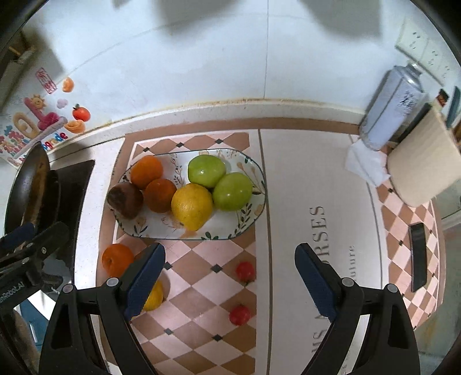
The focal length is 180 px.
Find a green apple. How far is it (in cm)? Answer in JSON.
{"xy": [232, 191], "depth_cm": 24.8}
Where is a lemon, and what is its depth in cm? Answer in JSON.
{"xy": [192, 202], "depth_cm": 23.8}
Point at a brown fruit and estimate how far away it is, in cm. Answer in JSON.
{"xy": [125, 198], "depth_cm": 24.7}
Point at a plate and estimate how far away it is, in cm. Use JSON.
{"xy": [223, 226], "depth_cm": 27.5}
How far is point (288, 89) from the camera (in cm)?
30.1
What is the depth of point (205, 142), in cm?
35.4
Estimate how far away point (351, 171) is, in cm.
30.3
